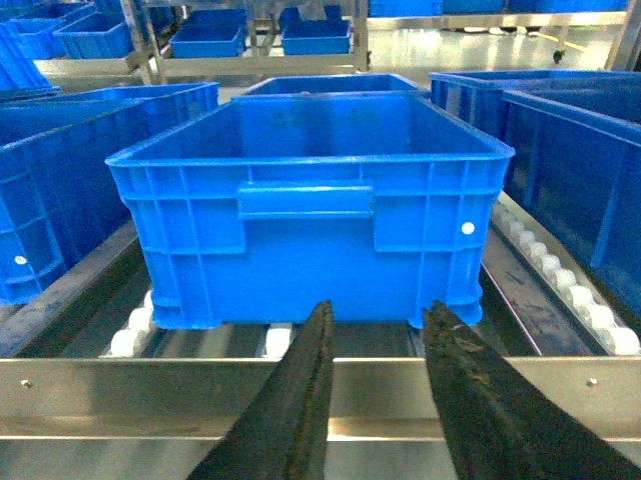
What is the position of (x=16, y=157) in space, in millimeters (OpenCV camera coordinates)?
(-299, -88, 383)

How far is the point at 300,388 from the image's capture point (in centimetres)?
7.1

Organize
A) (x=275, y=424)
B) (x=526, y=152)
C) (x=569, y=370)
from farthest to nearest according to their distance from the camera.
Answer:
(x=526, y=152) > (x=569, y=370) > (x=275, y=424)

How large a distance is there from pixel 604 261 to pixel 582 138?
0.145 metres

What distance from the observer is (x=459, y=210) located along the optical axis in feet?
1.020

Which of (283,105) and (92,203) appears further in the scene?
(283,105)

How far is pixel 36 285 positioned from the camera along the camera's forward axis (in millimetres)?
423

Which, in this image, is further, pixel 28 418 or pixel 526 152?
pixel 526 152

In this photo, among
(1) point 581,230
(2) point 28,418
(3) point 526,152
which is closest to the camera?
(2) point 28,418

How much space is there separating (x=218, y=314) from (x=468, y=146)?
0.912 ft

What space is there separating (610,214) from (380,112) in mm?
385

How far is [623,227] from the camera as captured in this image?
1.349ft

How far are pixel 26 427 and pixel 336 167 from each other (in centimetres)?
36.1

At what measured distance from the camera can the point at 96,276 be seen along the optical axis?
43.7 cm

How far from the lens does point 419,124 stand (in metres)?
0.601

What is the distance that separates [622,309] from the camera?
464mm

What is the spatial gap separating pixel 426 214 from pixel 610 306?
11.45 inches

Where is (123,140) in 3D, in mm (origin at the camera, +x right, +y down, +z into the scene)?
(-310, -165, 606)

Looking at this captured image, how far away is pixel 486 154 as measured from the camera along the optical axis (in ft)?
0.964

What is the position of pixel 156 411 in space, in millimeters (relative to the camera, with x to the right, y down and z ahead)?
(-146, 140, 342)

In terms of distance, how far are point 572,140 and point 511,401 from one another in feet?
1.731

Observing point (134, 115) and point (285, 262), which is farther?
point (134, 115)

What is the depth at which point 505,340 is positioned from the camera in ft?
1.191
